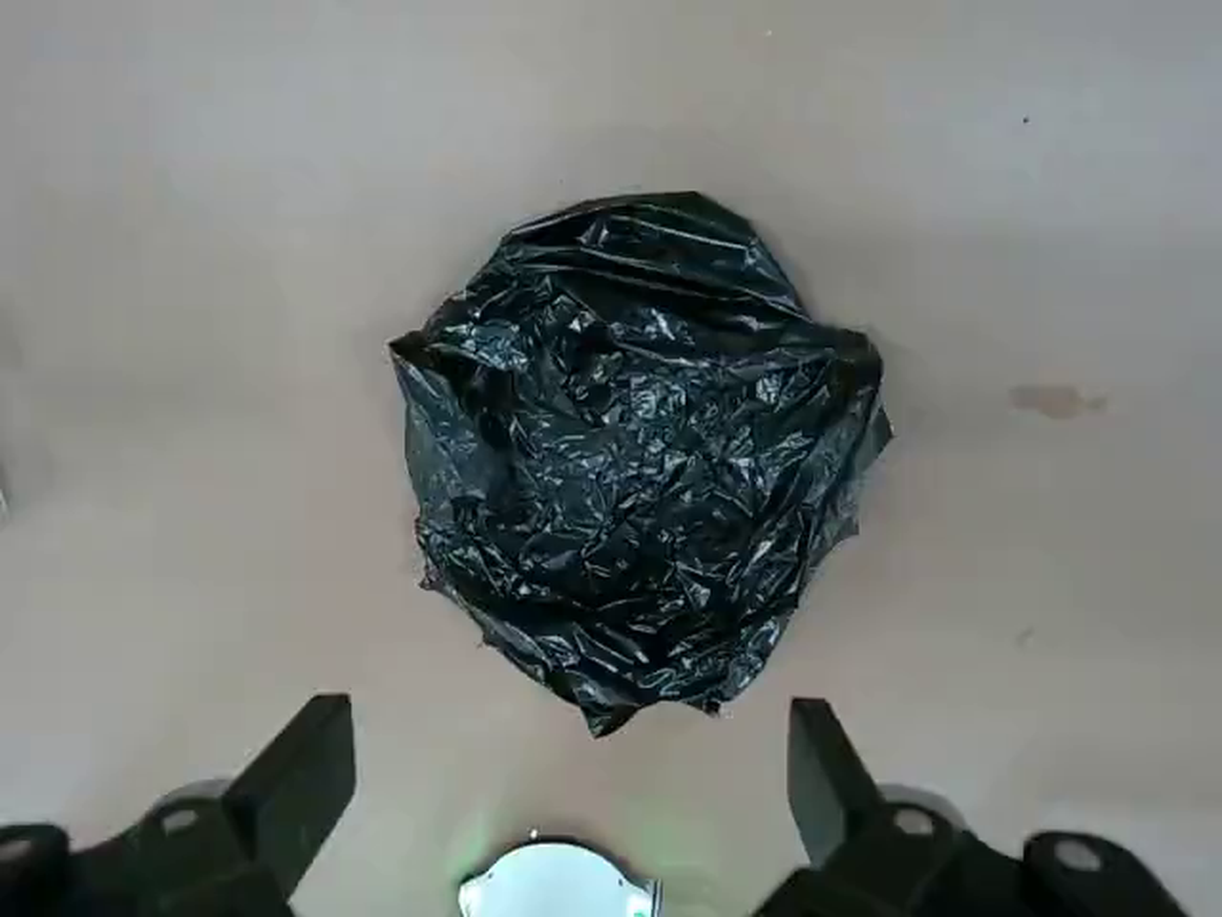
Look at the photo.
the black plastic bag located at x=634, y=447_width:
32.3 centimeters.
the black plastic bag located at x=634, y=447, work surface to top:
7.1 centimeters.
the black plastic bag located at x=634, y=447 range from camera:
54.7 centimeters.
